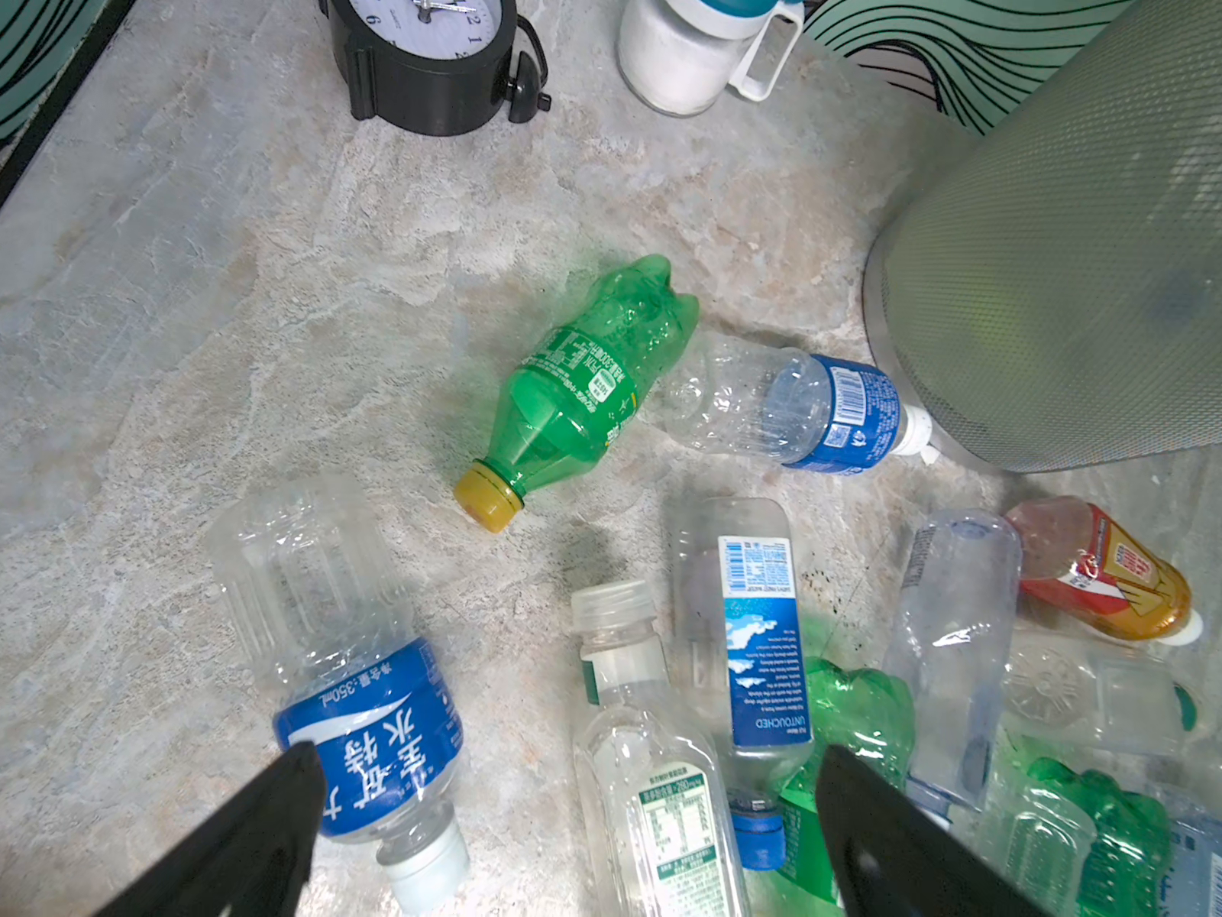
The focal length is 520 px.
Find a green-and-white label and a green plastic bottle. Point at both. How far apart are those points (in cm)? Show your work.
Green-and-white label: pixel (679, 829), depth ≈ 21.3 cm
Green plastic bottle: pixel (572, 393), depth ≈ 23.8 cm
Offset in the image plane ≈ 17.7 cm
Depth offset = 23.8 - 21.3 = 2.5 cm
Straight-line distance = √(offset in the image plane² + depth offset²) = √(17.7² + 2.5²) = 17.9 cm
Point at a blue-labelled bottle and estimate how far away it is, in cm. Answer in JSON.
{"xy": [378, 753], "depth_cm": 18.7}
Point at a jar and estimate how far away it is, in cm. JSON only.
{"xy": [689, 43], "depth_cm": 32.3}
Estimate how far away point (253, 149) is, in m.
0.28
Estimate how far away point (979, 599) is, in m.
0.29
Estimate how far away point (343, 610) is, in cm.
24.3
